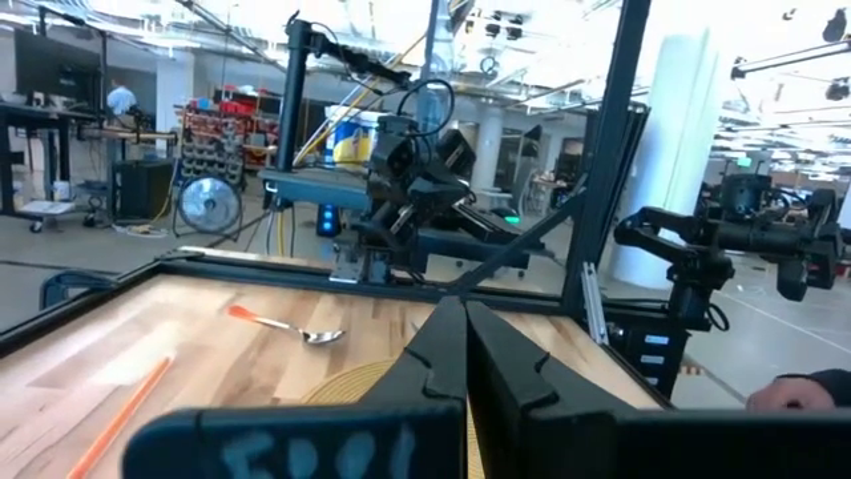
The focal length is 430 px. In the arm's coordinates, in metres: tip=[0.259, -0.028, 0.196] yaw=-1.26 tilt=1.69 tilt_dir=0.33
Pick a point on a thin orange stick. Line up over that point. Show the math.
Thin orange stick: at (108, 437)
Spot straight below the gripper: below the image
Gap right in the image ≈ -0.203 m
Gap up in the image ≈ 0.148 m
Image right, in the arm's axes = (cos(yaw), sin(yaw)) = (cos(-1.26), sin(-1.26)) = (0.306, -0.952)
Image up, in the arm's axes = (-sin(yaw), cos(yaw)) = (0.952, 0.306)
Move = gap right × image right + gap up × image up = -0.203 × (0.306, -0.952) + 0.148 × (0.952, 0.306) = (0.079, 0.239) m
Goal = tip + move = (0.259, -0.028) + (0.079, 0.239) = (0.338, 0.211) m
Length of the move = √(0.079² + 0.239²) = 0.252 m
Lined up before the move (within 0.02 m)? 0.252 ≥ 0.02, so no
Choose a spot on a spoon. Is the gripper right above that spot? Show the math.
Spoon: at (314, 338)
Spot straight below the gripper: below the image
Gap right in the image ≈ -0.103 m
Gap up in the image ≈ 0.297 m
Image right, in the arm's axes = (cos(yaw), sin(yaw)) = (cos(-1.26), sin(-1.26)) = (0.306, -0.952)
Image up, in the arm's axes = (-sin(yaw), cos(yaw)) = (0.952, 0.306)
Move = gap right × image right + gap up × image up = -0.103 × (0.306, -0.952) + 0.297 × (0.952, 0.306) = (0.251, 0.189) m
Goal = tip + move = (0.259, -0.028) + (0.251, 0.189) = (0.510, 0.161) m
Length of the move = √(0.251² + 0.189²) = 0.314 m
Lined up (within 0.02 m)? 0.314 ≥ 0.02, so no
